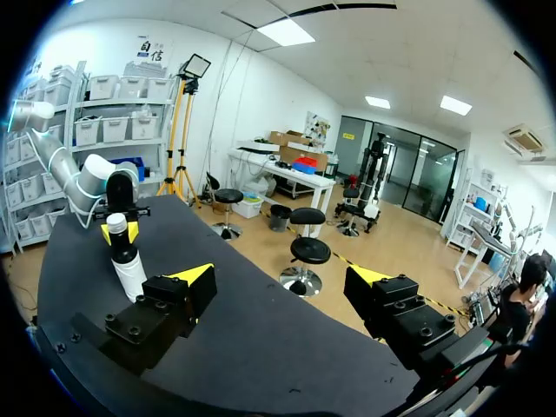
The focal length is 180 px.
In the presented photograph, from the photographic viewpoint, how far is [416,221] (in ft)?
11.818

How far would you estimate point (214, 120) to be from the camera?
232.6 centimetres

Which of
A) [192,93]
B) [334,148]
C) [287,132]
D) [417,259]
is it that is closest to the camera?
[192,93]

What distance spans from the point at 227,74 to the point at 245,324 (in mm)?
2911

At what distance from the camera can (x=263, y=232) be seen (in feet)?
7.116

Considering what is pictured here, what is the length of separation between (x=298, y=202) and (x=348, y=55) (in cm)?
265.5

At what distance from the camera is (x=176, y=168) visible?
186.7 cm

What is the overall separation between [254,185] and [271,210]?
0.923m

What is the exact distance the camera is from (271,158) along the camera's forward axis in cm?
230.1

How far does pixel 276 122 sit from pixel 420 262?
3.435m

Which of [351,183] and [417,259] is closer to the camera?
[417,259]

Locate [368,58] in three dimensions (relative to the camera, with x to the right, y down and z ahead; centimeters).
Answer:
(121.4, -205.3, 173.0)

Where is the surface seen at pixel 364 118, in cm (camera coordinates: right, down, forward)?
(246.9, -259.6, 466.7)

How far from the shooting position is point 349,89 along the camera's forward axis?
329.1cm

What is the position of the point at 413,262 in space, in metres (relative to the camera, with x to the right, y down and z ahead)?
(1.804, 0.792, 1.939)

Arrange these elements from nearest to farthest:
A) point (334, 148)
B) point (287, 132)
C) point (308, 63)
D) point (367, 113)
1. point (308, 63)
2. point (287, 132)
3. point (367, 113)
4. point (334, 148)

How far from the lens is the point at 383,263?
6.173ft

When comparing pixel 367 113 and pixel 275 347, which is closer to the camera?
pixel 275 347

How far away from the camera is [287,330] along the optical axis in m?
0.310

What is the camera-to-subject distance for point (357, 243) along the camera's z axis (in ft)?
7.446

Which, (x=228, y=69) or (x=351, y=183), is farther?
(x=351, y=183)

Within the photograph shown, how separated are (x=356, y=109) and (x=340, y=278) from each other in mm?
5096

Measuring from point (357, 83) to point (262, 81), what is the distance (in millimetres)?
1850
